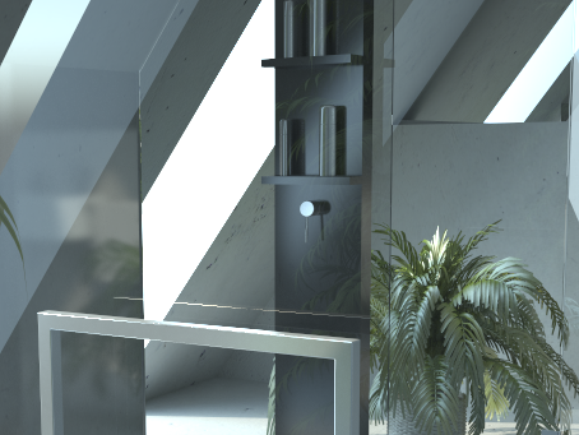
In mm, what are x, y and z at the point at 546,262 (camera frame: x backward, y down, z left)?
(-2737, 108, -604)

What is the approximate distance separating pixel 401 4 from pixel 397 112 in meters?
0.26

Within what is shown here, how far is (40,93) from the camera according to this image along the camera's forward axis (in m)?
2.15

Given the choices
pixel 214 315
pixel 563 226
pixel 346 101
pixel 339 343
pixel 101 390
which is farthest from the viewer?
pixel 563 226

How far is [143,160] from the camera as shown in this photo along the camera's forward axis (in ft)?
6.71

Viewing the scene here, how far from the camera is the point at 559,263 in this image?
272cm

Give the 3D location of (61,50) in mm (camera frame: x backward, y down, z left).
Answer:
(-2123, -313, 427)

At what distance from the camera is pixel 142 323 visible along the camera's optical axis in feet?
6.28

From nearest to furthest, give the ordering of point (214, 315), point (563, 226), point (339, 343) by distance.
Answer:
point (339, 343) → point (214, 315) → point (563, 226)

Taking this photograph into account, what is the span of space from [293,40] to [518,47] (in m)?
1.01

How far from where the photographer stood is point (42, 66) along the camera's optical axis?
215cm

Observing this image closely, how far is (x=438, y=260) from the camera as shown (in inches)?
113

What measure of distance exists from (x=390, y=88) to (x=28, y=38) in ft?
2.47

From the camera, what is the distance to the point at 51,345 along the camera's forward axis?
6.62 ft

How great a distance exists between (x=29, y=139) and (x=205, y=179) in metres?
0.41

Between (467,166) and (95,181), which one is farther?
(467,166)

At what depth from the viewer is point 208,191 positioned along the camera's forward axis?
1985mm

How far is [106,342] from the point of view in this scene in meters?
2.11

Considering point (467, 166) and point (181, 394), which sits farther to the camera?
point (467, 166)

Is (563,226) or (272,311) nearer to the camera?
(272,311)

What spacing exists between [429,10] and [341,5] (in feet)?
3.42

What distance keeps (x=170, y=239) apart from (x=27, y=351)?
425mm

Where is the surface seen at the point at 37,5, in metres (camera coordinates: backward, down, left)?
(-2.14, -0.40, 0.48)
